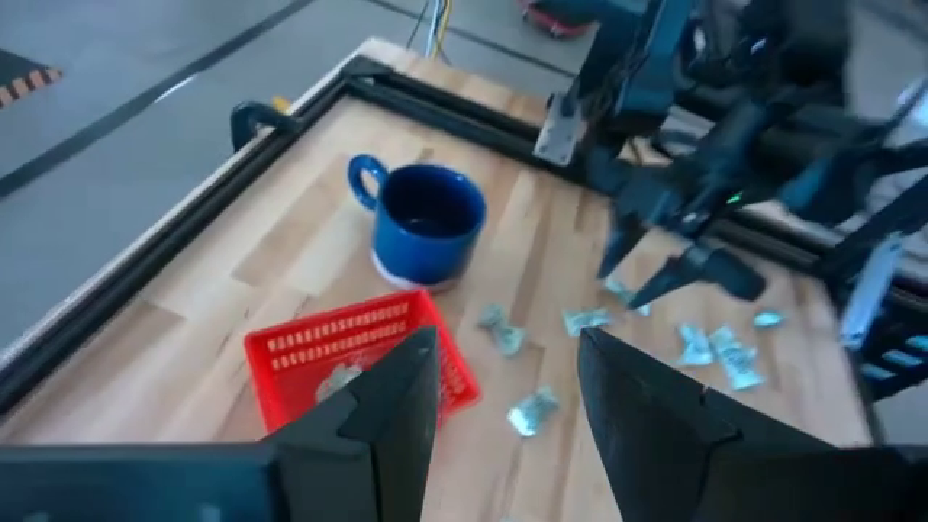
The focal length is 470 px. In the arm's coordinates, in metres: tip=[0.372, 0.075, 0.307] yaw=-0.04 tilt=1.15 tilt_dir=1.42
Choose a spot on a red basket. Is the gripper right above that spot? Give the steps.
Red basket: at (345, 335)
Where the gripper would land: below the picture
Error right in the picture ≈ -0.056 m
Error up in the picture ≈ 0.179 m
Picture right, in the arm's axes = (cos(yaw), sin(yaw)) = (cos(-0.04), sin(-0.04)) = (0.999, -0.040)
Picture up, in the arm's axes = (-sin(yaw), cos(yaw)) = (0.040, 0.999)
Move = error right × picture right + error up × picture up = -0.056 × (0.999, -0.040) + 0.179 × (0.040, 0.999) = (-0.049, 0.181) m
New position = tip + move = (0.372, 0.075) + (-0.049, 0.181) = (0.323, 0.256) m
Distance to move = √((-0.049)² + 0.181²) = 0.188 m
Lined up (within 0.02 m)? 0.188 ≥ 0.02, so no
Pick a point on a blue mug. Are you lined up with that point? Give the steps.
Blue mug: at (427, 205)
Where the gripper would land: below the picture
Error right in the picture ≈ -0.002 m
Error up in the picture ≈ 0.336 m
Picture right, in the arm's axes = (cos(yaw), sin(yaw)) = (cos(-0.04), sin(-0.04)) = (0.999, -0.040)
Picture up, in the arm's axes = (-sin(yaw), cos(yaw)) = (0.040, 0.999)
Move = error right × picture right + error up × picture up = -0.002 × (0.999, -0.040) + 0.336 × (0.040, 0.999) = (0.011, 0.336) m
New position = tip + move = (0.372, 0.075) + (0.011, 0.336) = (0.383, 0.411) m
Distance to move = √(0.011² + 0.336²) = 0.336 m
Lined up (within 0.02 m)? 0.336 ≥ 0.02, so no
